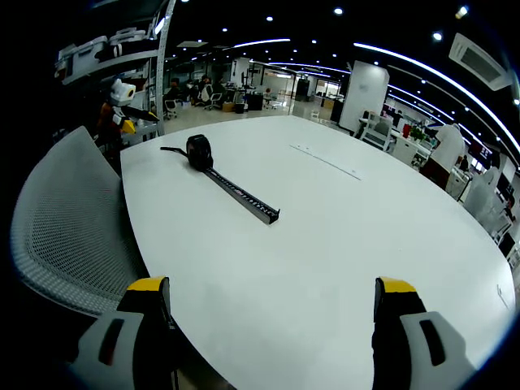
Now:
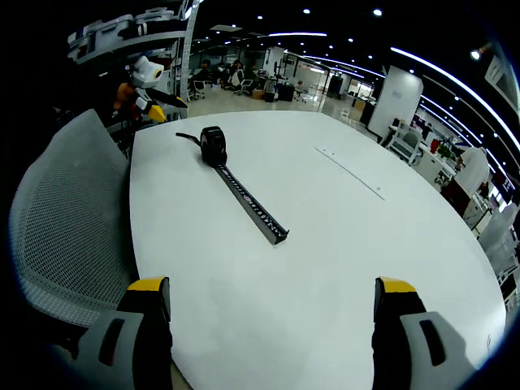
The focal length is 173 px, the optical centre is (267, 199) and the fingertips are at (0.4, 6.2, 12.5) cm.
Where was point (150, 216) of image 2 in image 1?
[150, 218]
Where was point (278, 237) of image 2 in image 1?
[271, 217]
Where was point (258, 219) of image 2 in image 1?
[251, 206]
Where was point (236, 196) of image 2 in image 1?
[227, 191]
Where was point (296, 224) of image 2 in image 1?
[285, 207]
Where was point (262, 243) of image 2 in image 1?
[256, 225]
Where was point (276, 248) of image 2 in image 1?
[270, 227]
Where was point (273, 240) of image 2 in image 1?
[267, 221]
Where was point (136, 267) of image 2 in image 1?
[143, 264]
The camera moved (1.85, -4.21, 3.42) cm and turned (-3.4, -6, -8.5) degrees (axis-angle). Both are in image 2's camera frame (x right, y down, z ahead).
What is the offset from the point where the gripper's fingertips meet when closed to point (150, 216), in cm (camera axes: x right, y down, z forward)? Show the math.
Match in image 1: (150, 218)
Lens distortion: noticeable, but triangulation still works here
Without the rotation = (150, 218) rotated by (3.4, 6, 8.5) degrees = (174, 192)
Shift in x = 174 - 150 = 24 px
Pixels from centre = 174 - 267 = -93 px
Depth = (focal length * move right - pixels from centre * move ahead) / shift = (173 * 1.85 - (-93) * 3.42) / 24 = (320.05 - (-318.06)) / 24 = 638.11 / 24 = 26.6 cm
Right of the camera ≈ -21.5 cm
Down from the camera ≈ 3.1 cm
Offset = (right, down, depth) - fingertips = (-21.5, 3.1, 26.6) - (0.4, 6.2, 12.5) = (-21.9, -3.1, 14.1) cm
Would closing now pinch that exact spot? no
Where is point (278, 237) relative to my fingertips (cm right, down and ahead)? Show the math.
Match in image 1: (271, 217)
Lens distortion: small
Without the rotation = (271, 217) rotated by (3.4, 6, 8.5) degrees = (287, 209)
Shift in y = 209 - 237 = -28 px
Pixels from centre = 209 - 199 = 10 px
Depth = (focal length * move down - pixels from centre * move ahead) / shift = (173 * (-4.21) - 10 * 3.42) / (-28) = (-728.33 - 34.2) / (-28) = -762.53 / (-28) = 27.2 cm
Right of the camera = (x - centre x) * depth / focal length = (278 - 267) * 27.2 / 173 = 1.7 cm
Down from the camera = (y - centre y) * depth / focal length = (237 - 199) * 27.2 / 173 = 6.0 cm
Offset = (right, down, depth) - fingertips = (1.7, 6.0, 27.2) - (0.4, 6.2, 12.5) = (1.3, -0.2, 14.7) cm
Would closing now pinch that exact spot? no
